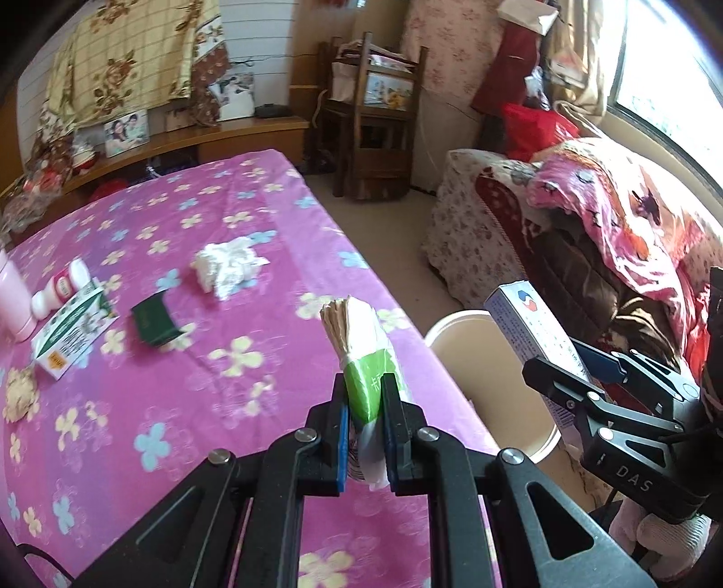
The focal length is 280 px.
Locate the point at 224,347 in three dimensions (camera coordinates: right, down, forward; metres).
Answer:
(-0.126, 0.033, 0.232)

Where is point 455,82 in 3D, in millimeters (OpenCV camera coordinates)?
(510, -1231, 1055)

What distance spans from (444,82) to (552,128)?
2.635ft

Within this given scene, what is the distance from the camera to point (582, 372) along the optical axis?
0.430ft

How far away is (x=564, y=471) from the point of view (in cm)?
54.9

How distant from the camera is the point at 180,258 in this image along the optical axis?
0.30m

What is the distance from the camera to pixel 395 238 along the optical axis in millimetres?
1174

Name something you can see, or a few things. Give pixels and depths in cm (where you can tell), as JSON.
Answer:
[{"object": "pink floral table", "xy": [204, 376], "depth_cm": 20.9}, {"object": "crumpled white tissue", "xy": [228, 267], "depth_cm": 26.9}, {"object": "small bottle", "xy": [61, 290]}, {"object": "dark green card", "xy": [156, 324], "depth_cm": 21.1}]

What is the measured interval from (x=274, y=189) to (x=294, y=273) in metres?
0.24

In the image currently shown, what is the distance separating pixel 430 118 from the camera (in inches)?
48.02

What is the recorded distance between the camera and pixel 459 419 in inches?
8.59

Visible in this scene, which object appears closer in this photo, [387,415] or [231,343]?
[387,415]

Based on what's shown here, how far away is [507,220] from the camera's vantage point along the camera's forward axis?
0.61m

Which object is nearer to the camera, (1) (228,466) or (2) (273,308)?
(1) (228,466)

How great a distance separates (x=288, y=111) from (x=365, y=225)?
2.677ft

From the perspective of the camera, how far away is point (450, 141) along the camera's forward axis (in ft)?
4.25

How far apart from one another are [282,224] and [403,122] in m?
1.23

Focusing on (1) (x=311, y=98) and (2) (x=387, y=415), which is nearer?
(2) (x=387, y=415)
